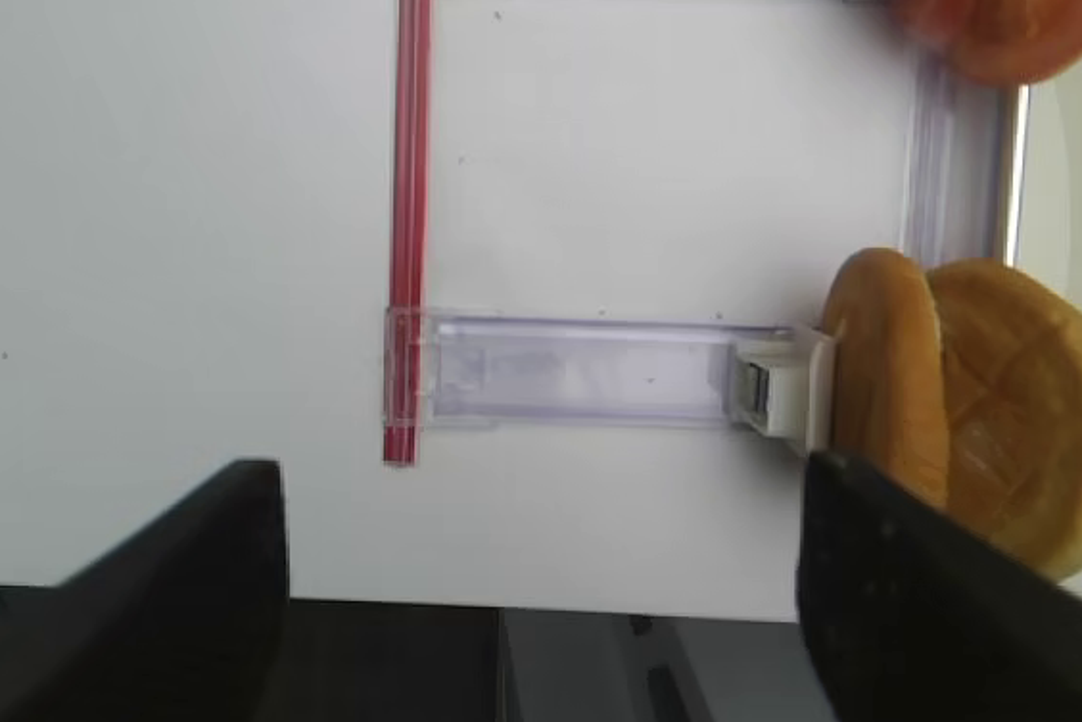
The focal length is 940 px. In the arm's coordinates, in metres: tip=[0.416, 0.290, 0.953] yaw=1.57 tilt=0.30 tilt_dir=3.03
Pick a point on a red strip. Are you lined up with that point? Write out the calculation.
Red strip: pixel (409, 223)
Spot straight below the gripper: (516, 344)
Gap right in the image ≈ -0.035 m
Gap up in the image ≈ 0.040 m
Image right, in the arm's axes = (cos(yaw), sin(yaw)) = (cos(1.57), sin(1.57)) = (0.001, 1.000)
Image up, in the arm's axes = (-sin(yaw), cos(yaw)) = (-1.000, 0.001)
Move = gap right * image right + gap up * image up = -0.035 * (0.001, 1.000) + 0.040 * (-1.000, 0.001) = (-0.040, -0.035) m
New position = tip + move = (0.416, 0.290) + (-0.040, -0.035) = (0.376, 0.255) m
Distance to move = sqrt((-0.040)^2 + (-0.035)^2) = 0.053 m
Lined up (within 0.02 m)? 0.053 >= 0.02, so no
